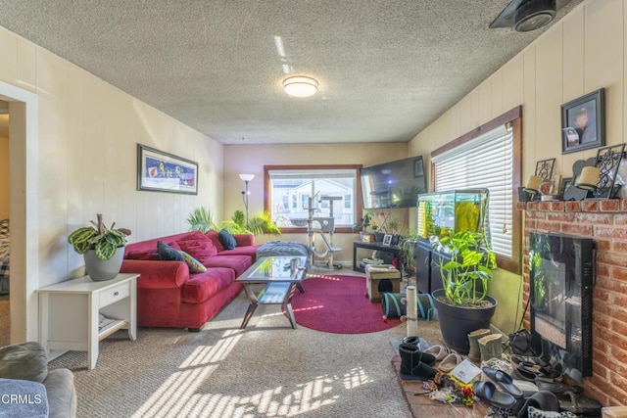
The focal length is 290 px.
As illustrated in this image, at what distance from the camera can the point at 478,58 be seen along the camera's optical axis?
2.38 meters

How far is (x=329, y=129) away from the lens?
468cm

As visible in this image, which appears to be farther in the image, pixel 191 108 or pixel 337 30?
pixel 191 108

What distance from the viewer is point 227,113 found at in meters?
3.84

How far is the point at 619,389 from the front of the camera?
1405 mm

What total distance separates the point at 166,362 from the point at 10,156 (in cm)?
189

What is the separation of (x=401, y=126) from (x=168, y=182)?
353 cm

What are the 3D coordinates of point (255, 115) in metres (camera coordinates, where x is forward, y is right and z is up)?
(3.90, -0.78, 1.26)

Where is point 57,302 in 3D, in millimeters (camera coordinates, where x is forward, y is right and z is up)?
(2199, -1928, -708)

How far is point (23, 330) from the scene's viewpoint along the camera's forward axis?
2.14 m

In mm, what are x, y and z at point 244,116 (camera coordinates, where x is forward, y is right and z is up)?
(3959, -936, 1261)

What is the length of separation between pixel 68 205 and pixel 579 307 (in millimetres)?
3665

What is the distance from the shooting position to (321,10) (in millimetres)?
1778

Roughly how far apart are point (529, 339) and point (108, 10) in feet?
11.3

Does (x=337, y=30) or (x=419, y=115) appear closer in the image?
(x=337, y=30)

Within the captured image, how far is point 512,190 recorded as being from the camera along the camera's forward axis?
8.07 ft

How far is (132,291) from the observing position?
2553 millimetres

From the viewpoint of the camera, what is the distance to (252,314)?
297 centimetres

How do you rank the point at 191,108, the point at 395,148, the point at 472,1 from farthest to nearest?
1. the point at 395,148
2. the point at 191,108
3. the point at 472,1

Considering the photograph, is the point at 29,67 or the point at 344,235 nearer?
the point at 29,67

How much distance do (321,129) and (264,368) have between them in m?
3.56

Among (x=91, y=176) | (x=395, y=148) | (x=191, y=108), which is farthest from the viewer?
(x=395, y=148)

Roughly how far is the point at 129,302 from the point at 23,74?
1.91 meters
